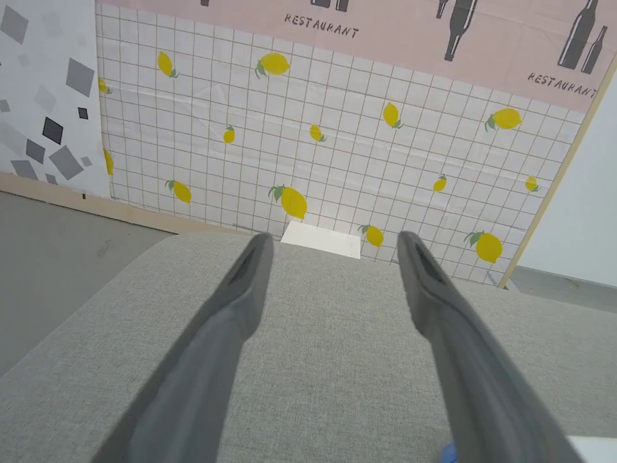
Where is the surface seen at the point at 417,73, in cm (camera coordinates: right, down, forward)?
(26.5, -38.7, 74.5)

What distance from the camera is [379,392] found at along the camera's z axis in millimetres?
249

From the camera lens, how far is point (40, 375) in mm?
235

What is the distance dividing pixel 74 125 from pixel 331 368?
105.6 cm

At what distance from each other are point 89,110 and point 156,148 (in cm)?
21.1

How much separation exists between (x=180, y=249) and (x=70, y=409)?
21.4 cm

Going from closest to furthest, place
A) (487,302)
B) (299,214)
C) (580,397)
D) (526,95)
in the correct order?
(580,397)
(487,302)
(526,95)
(299,214)

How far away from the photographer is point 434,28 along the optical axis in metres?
0.697

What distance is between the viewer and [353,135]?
2.727 feet

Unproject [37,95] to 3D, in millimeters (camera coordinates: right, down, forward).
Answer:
(-781, -392, 896)

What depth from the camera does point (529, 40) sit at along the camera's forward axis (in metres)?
0.678

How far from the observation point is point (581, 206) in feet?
3.300

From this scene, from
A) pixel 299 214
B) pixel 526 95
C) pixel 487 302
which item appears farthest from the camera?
pixel 299 214

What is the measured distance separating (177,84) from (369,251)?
0.719 m

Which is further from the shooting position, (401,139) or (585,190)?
(585,190)

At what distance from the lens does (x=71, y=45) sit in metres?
0.820

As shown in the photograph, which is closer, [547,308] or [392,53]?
[547,308]

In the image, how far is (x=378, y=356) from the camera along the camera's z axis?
0.282m

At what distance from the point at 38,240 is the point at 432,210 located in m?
1.145

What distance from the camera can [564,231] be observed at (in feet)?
3.456

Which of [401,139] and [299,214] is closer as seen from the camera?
[401,139]

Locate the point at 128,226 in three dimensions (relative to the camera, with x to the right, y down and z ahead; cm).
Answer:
(-59.2, -1.9, 105.6)

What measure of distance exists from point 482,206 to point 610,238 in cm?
61.0
